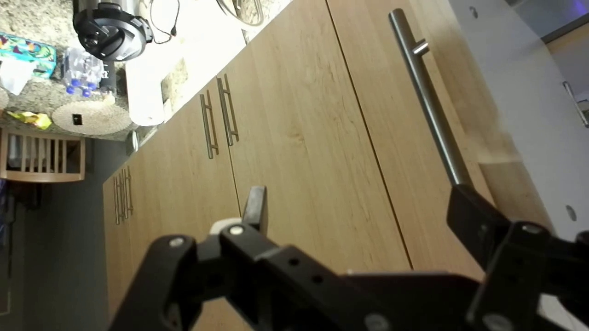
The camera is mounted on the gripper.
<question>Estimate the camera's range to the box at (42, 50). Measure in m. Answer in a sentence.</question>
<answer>The distance between the lens and the box at (42, 50) is 1.42 meters.</answer>
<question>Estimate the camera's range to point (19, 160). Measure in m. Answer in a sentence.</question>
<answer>The distance between the lens and point (19, 160) is 2.22 meters.</answer>
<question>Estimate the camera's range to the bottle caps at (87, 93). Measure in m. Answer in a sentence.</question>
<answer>The distance between the lens and the bottle caps at (87, 93) is 1.57 meters.</answer>
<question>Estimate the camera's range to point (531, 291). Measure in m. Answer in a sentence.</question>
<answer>The distance between the lens and point (531, 291) is 0.08 meters.</answer>
